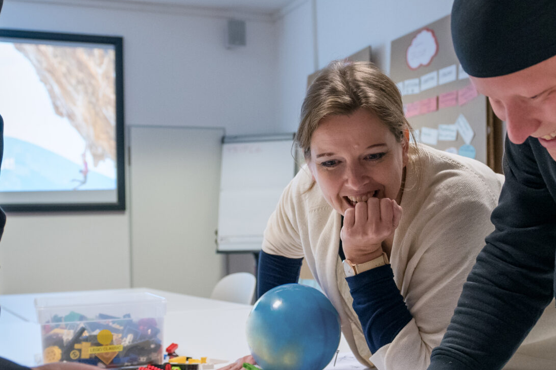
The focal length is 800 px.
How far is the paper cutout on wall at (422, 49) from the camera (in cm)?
509.8
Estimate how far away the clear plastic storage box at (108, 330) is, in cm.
202.9
